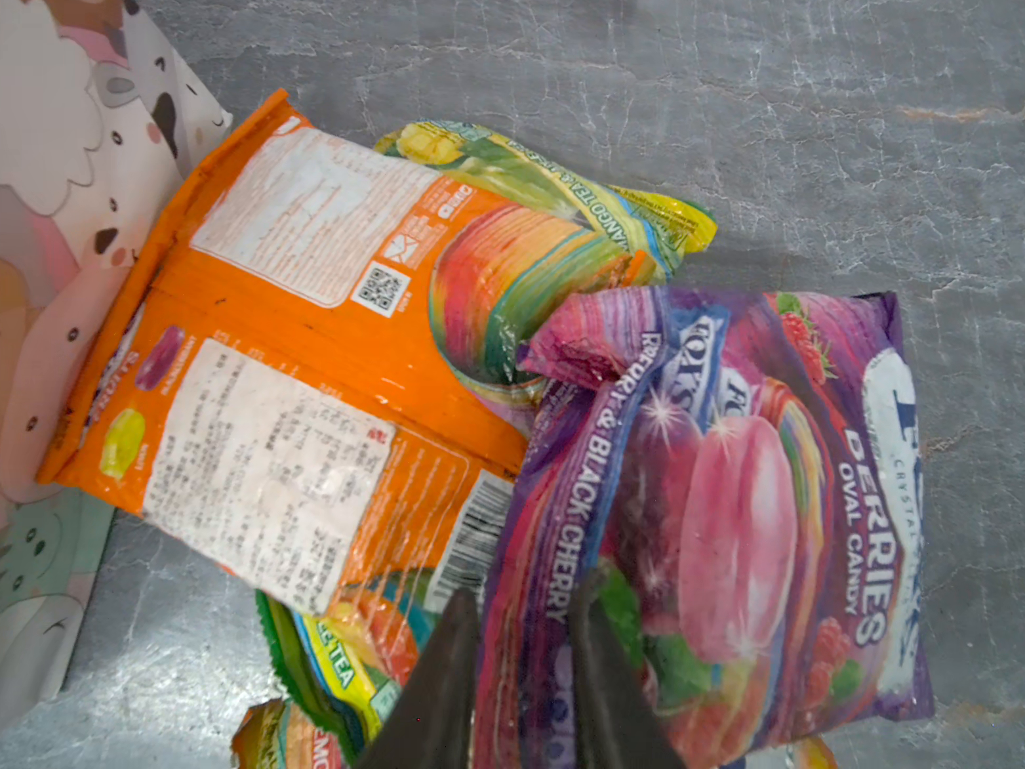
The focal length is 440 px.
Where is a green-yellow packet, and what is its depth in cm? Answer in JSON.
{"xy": [556, 180], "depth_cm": 15.8}
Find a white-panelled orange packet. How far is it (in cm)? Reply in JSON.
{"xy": [298, 364], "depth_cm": 11.5}
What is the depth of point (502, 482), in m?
0.11
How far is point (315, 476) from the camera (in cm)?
10.9
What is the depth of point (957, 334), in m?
0.22
